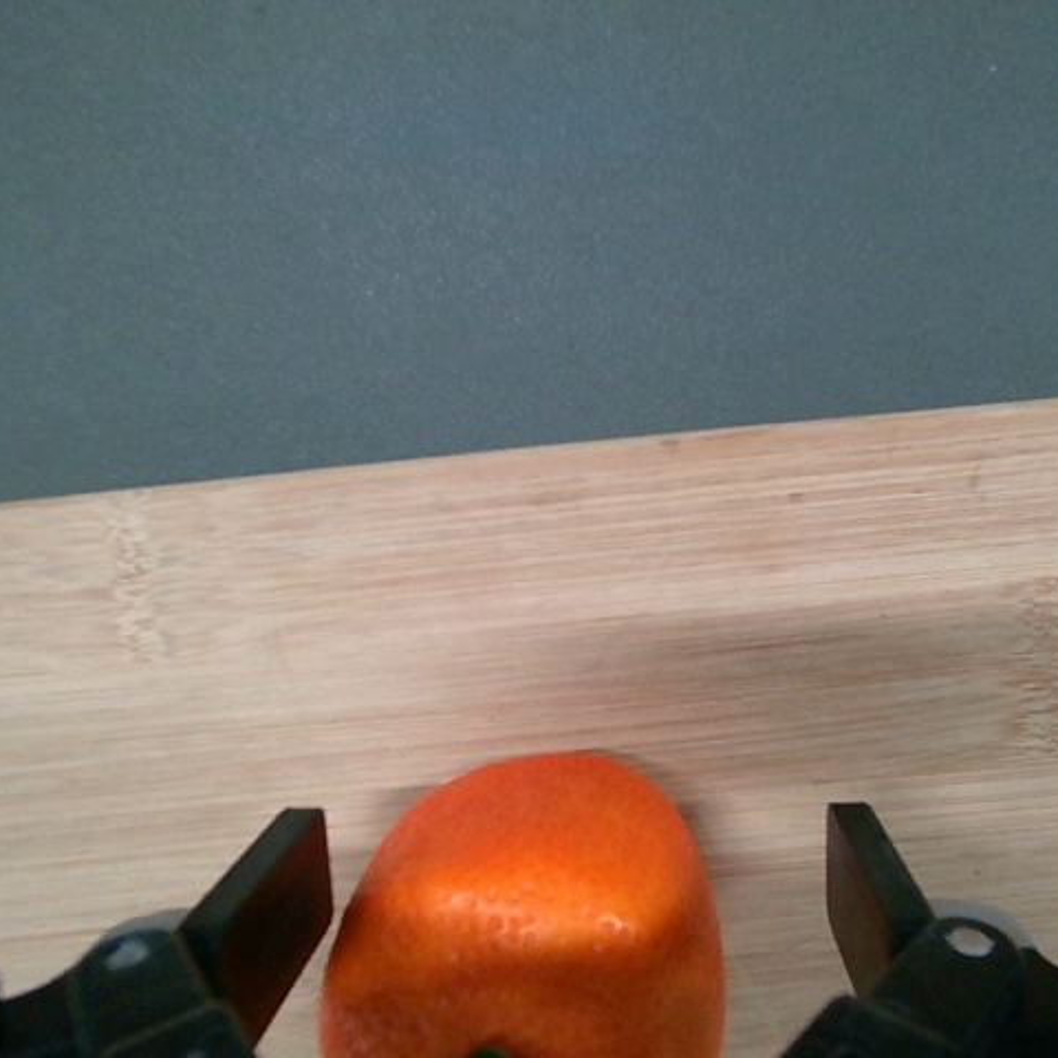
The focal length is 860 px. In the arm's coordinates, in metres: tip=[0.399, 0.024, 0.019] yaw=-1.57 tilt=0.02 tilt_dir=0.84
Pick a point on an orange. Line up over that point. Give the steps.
Orange: at (532, 913)
Spot straight below the gripper: (581, 861)
Gap right in the image ≈ -0.004 m
Gap up in the image ≈ 0.010 m, after correcting for the viewing angle (in raw pixels, the point is below the landing spot)
Image right, in the arm's axes = (cos(yaw), sin(yaw)) = (cos(-1.57), sin(-1.57)) = (0.001, -1.000)
Image up, in the arm's axes = (-sin(yaw), cos(yaw)) = (1.000, 0.001)
Move = gap right × image right + gap up × image up = -0.004 × (0.001, -1.000) + 0.010 × (1.000, 0.001) = (0.010, 0.004) m
New position = tip + move = (0.399, 0.024) + (0.010, 0.004) = (0.409, 0.028) m
Length of the move = √(0.010² + 0.004²) = 0.011 m
Lined up to begin with (within 0.02 m)? 0.011 < 0.02, so yes
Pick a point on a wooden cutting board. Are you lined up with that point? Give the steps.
Wooden cutting board: at (1017, 627)
Spot straight below the gripper: (581, 861)
Gap right in the image ≈ 0.087 m
Gap up in the image ≈ 0.042 m
Image right, in the arm's axes = (cos(yaw), sin(yaw)) = (cos(-1.57), sin(-1.57)) = (0.001, -1.000)
Image up, in the arm's axes = (-sin(yaw), cos(yaw)) = (1.000, 0.001)
Move = gap right × image right + gap up × image up = 0.087 × (0.001, -1.000) + 0.042 × (1.000, 0.001) = (0.042, -0.087) m
New position = tip + move = (0.399, 0.024) + (0.042, -0.087) = (0.441, -0.063) m
Length of the move = √(0.042² + (-0.087)²) = 0.097 m
Lined up (within 0.02 m)? 0.097 ≥ 0.02, so no
